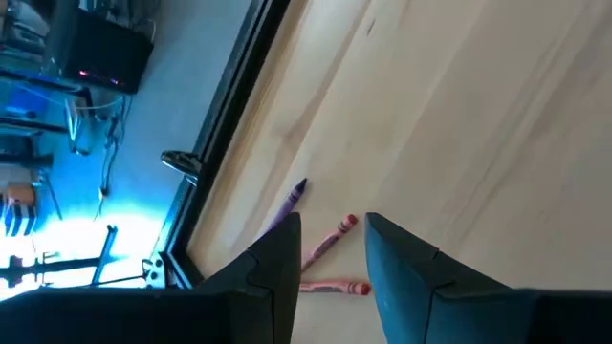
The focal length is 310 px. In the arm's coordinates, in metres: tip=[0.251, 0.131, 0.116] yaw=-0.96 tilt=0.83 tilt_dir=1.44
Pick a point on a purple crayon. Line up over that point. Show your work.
Purple crayon: at (292, 197)
Going straight down, the gripper lands at: (442, 227)
Offset right in the image ≈ -0.128 m
Offset up in the image ≈ 0.028 m
Image right, in the arm's axes = (cos(yaw), sin(yaw)) = (cos(-0.96), sin(-0.96)) = (0.574, -0.819)
Image up, in the arm's axes = (-sin(yaw), cos(yaw)) = (0.819, 0.574)
Move = offset right · image right + offset up · image up = -0.128 · (0.574, -0.819) + 0.028 · (0.819, 0.574) = (-0.051, 0.121) m
Target = tip + move = (0.251, 0.131) + (-0.051, 0.121) = (0.200, 0.252) m
Length of the move = √((-0.051)² + 0.121²) = 0.131 m
Already lined up (within 0.02 m)? 0.131 ≥ 0.02, so no
